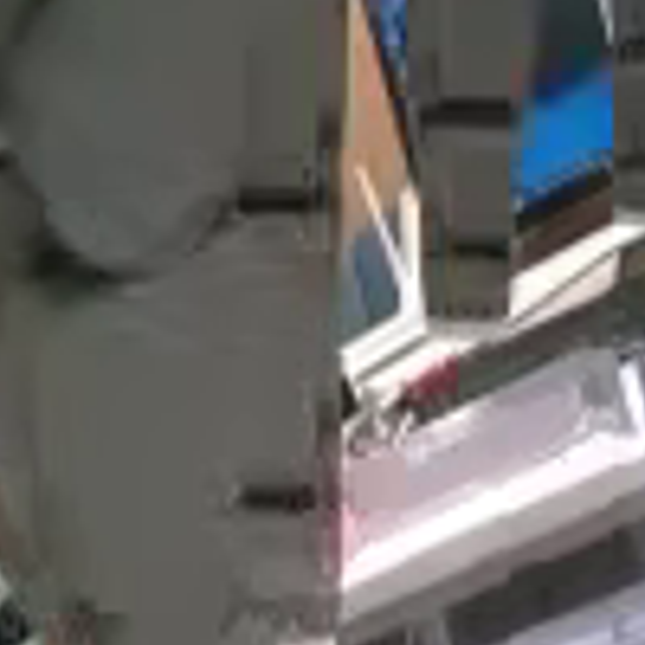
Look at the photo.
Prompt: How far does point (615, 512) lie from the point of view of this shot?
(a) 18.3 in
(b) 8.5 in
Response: b

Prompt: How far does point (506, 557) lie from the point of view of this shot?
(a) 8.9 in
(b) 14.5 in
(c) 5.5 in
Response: a

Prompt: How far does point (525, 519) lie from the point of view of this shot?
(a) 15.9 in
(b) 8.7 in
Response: b

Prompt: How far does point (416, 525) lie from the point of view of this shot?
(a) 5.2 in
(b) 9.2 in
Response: b

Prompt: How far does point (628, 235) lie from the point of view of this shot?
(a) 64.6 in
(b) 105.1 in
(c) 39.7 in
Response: c

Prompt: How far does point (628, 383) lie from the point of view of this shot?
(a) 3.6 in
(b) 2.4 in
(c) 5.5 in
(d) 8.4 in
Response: d

